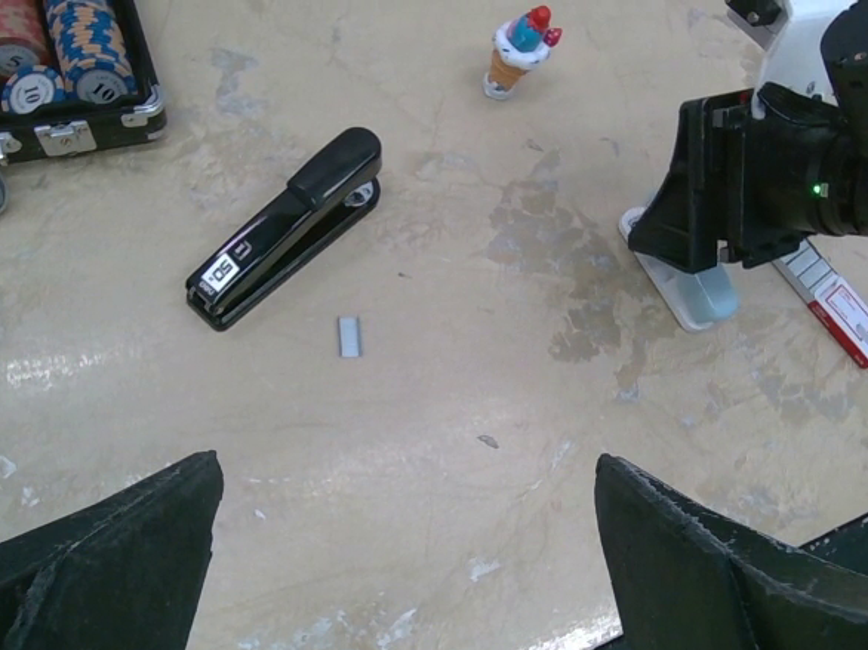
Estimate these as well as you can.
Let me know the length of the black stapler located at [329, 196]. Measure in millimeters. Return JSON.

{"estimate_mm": 147}

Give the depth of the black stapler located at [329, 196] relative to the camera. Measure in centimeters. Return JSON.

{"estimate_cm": 38}

